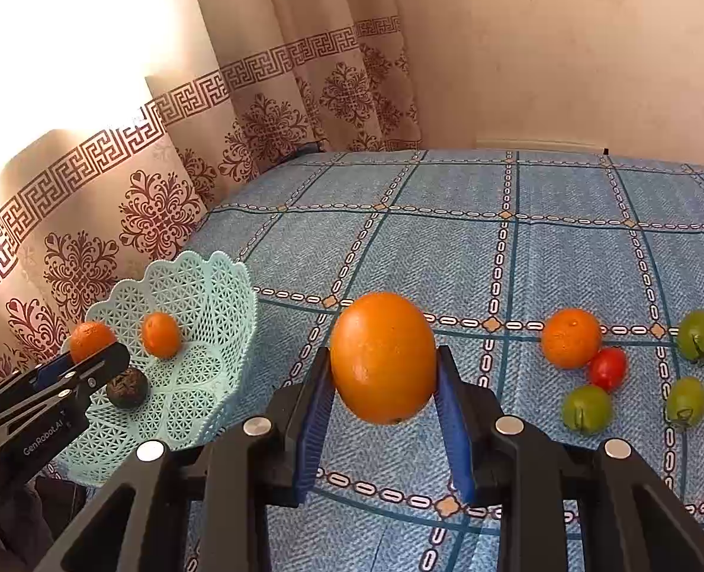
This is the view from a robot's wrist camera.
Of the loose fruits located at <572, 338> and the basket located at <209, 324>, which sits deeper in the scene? Looks like the basket.
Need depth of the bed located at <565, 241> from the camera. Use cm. Depth: 27.2 cm.
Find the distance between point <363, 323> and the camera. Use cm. Maybe 10.7 cm.
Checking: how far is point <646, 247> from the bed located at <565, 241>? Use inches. ~3.1 in
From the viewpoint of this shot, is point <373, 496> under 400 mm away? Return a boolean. True
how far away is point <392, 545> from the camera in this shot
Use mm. I'd say 156 mm.
